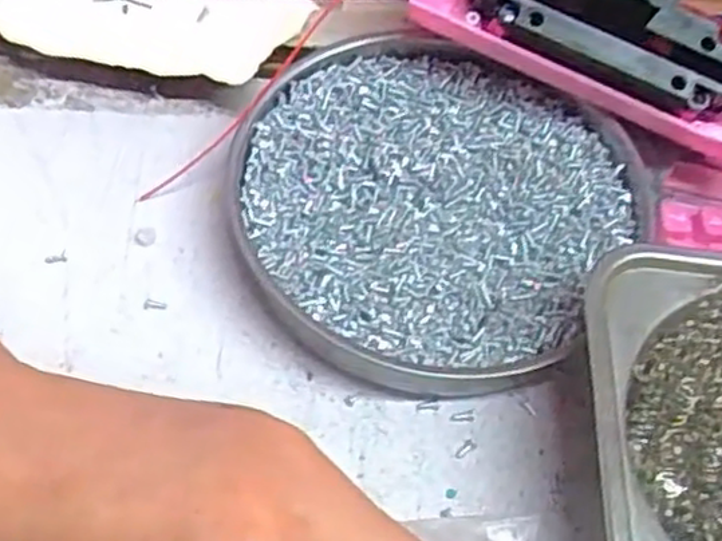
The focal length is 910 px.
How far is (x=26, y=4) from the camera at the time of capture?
335 mm

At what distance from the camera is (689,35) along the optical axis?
11.79 inches

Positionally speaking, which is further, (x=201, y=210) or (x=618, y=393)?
(x=201, y=210)

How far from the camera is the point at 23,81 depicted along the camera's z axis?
1.099 ft

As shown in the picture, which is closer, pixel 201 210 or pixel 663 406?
pixel 663 406

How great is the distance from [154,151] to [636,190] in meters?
0.168

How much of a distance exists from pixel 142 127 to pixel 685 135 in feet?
0.624

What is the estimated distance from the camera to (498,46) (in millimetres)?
309

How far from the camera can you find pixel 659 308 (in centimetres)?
26.1

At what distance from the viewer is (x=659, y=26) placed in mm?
294

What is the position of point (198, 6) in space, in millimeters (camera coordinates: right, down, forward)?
(-61, -99, 340)

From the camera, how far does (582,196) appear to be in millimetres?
310

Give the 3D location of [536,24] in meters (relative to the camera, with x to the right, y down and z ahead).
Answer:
(0.057, -0.080, 0.298)

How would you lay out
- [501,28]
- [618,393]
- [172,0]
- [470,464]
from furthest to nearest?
[172,0], [501,28], [470,464], [618,393]

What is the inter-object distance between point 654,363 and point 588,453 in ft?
0.136

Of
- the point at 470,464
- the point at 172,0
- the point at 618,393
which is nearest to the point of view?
the point at 618,393

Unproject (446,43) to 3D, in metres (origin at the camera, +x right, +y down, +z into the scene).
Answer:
(0.031, -0.083, 0.334)

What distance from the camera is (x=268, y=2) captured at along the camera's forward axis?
34.5 centimetres

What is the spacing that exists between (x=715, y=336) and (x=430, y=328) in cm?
8.3

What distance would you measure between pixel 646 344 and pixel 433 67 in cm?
13.6

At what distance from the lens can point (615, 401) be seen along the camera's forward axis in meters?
0.243

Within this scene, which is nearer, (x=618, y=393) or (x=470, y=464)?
(x=618, y=393)

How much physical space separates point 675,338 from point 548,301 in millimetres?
43
